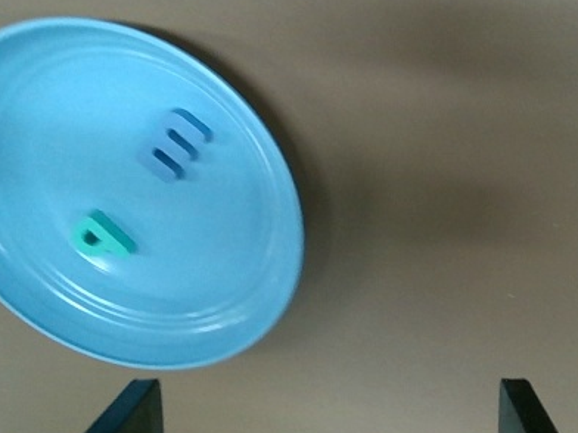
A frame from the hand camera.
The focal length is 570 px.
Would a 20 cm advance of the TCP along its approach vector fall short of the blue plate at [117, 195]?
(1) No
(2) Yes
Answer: 1
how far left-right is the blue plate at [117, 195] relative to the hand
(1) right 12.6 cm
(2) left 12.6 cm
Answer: 2
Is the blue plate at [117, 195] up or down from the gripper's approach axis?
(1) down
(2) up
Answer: 2
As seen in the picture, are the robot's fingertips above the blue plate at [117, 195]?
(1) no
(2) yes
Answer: 1
